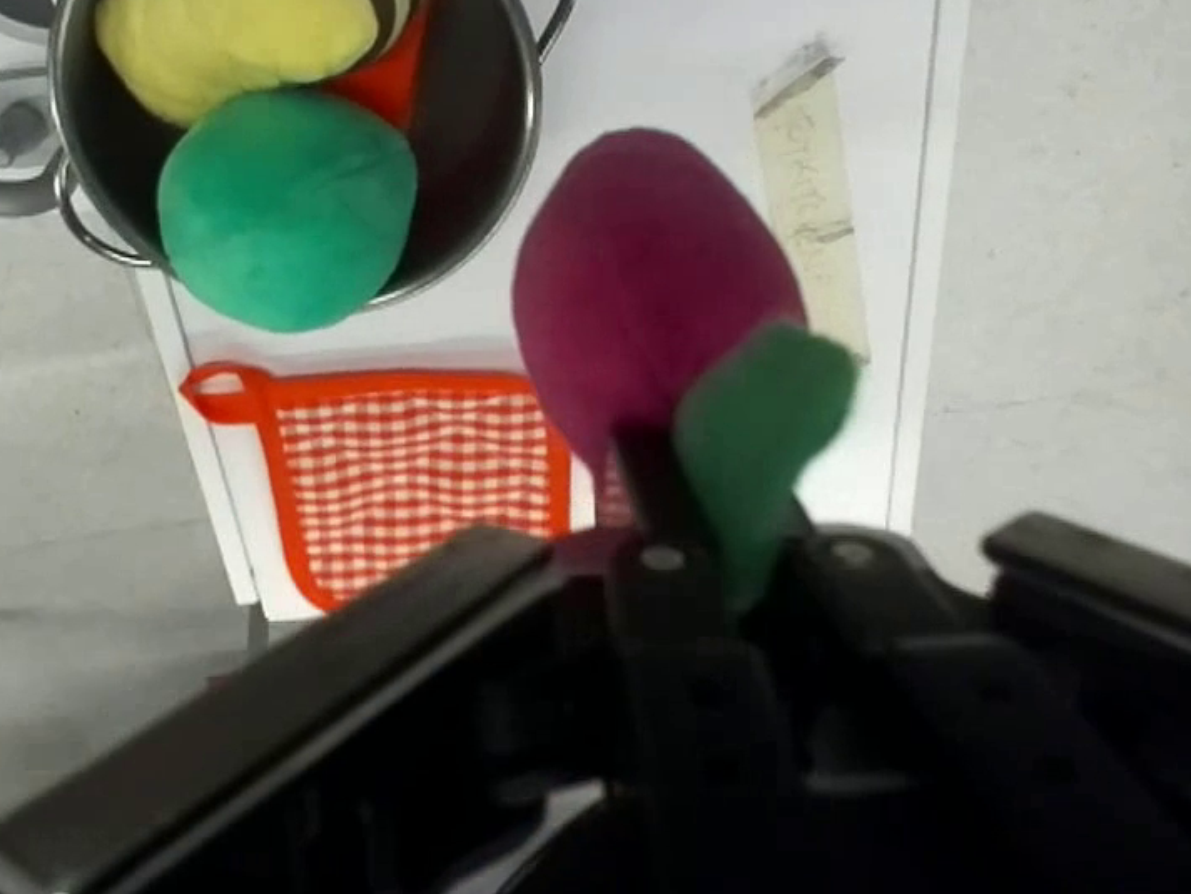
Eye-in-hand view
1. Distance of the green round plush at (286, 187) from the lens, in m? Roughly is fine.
About 0.29 m.
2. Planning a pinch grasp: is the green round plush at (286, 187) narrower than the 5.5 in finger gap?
Yes.
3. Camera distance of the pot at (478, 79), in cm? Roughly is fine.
About 32 cm.
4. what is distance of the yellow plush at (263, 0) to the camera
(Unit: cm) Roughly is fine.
About 28 cm.
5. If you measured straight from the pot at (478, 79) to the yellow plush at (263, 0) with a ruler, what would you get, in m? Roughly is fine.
About 0.06 m.
